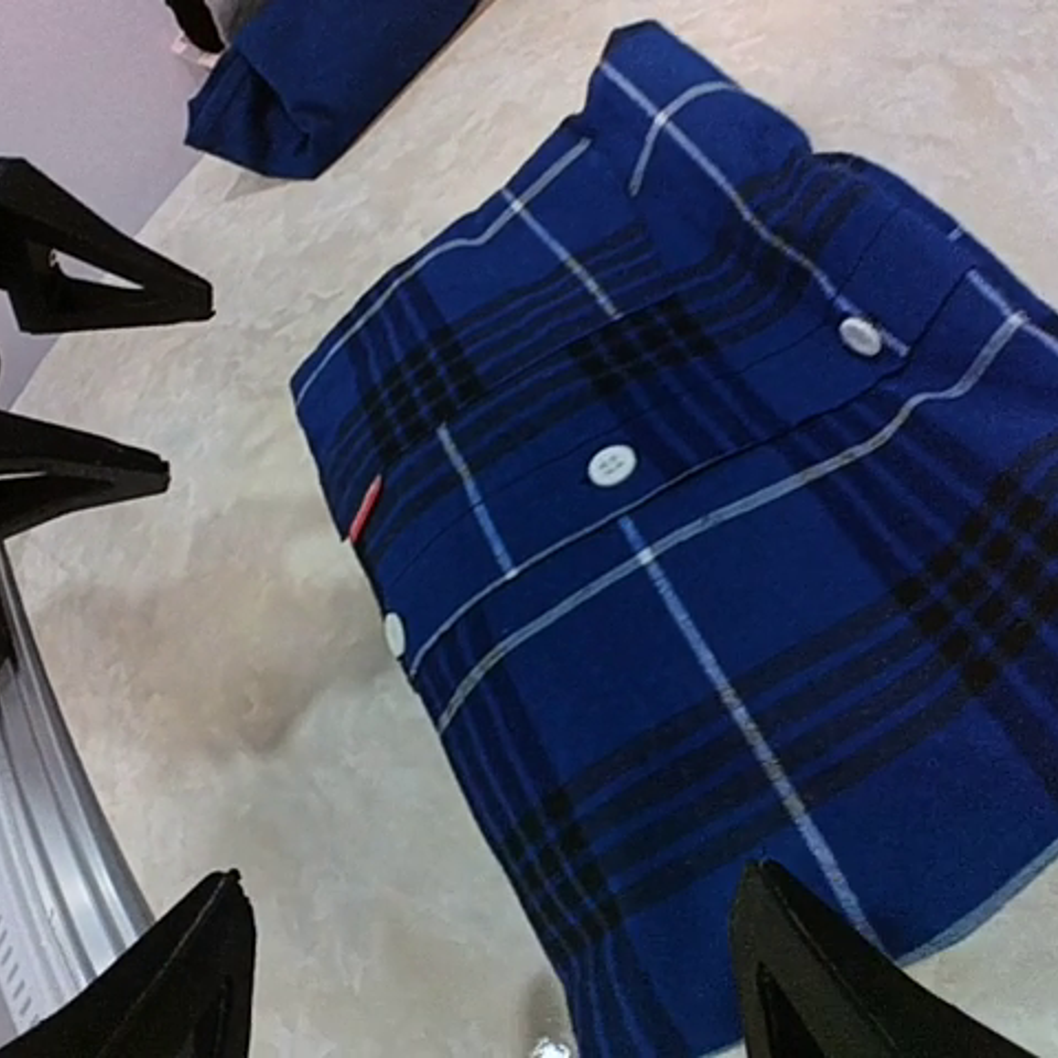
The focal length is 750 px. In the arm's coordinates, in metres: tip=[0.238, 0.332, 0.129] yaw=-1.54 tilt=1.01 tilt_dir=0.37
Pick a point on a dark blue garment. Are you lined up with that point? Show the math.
Dark blue garment: pixel (772, 534)
Going straight down, the gripper lands at: (626, 902)
Gap right in the image: about 0.039 m
Gap up in the image: about 0.078 m
Image right, in the arm's axes = (cos(yaw), sin(yaw)) = (cos(-1.54), sin(-1.54)) = (0.031, -1.000)
Image up, in the arm's axes = (-sin(yaw), cos(yaw)) = (1.000, 0.031)
Move = gap right * image right + gap up * image up = 0.039 * (0.031, -1.000) + 0.078 * (1.000, 0.031) = (0.079, -0.037) m
Goal = tip + move = (0.238, 0.332) + (0.079, -0.037) = (0.317, 0.295) m
Distance to move = sqrt(0.079^2 + (-0.037)^2) = 0.087 m
Lined up (within 0.02 m)? 0.087 >= 0.02, so no
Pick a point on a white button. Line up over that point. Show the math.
White button: pixel (609, 468)
Going straight down, the gripper lands at: (626, 902)
Gap right in the image: about 0.003 m
Gap up in the image: about 0.106 m
Image right, in the arm's axes = (cos(yaw), sin(yaw)) = (cos(-1.54), sin(-1.54)) = (0.031, -1.000)
Image up, in the arm's axes = (-sin(yaw), cos(yaw)) = (1.000, 0.031)
Move = gap right * image right + gap up * image up = 0.003 * (0.031, -1.000) + 0.106 * (1.000, 0.031) = (0.106, 0.000) m
Goal = tip + move = (0.238, 0.332) + (0.106, 0.000) = (0.344, 0.332) m
Distance to move = sqrt(0.106^2 + 0.000^2) = 0.106 m
Already lined up (within 0.02 m)? 0.106 >= 0.02, so no
